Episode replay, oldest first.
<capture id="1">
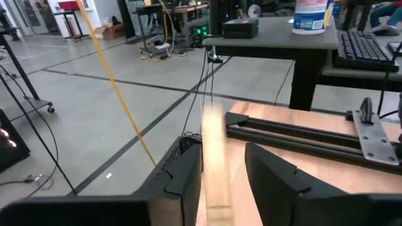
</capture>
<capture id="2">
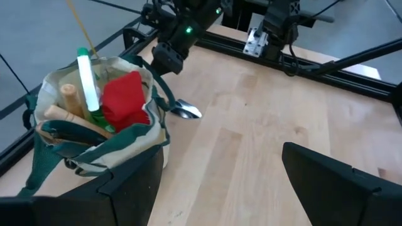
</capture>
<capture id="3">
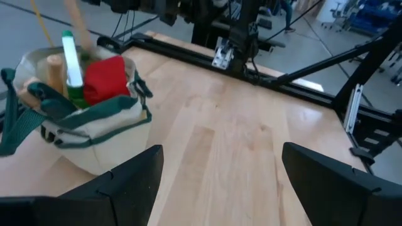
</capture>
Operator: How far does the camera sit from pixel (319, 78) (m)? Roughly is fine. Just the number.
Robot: 3.0
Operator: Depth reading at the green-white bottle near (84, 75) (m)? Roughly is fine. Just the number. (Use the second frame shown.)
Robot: 0.3
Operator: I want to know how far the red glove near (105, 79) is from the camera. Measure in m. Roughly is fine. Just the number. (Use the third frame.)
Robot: 0.3
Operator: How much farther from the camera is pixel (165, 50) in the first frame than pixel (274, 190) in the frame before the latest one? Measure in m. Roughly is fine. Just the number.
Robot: 4.1
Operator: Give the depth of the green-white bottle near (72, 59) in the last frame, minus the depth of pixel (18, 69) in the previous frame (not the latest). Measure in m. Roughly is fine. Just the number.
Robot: -1.4
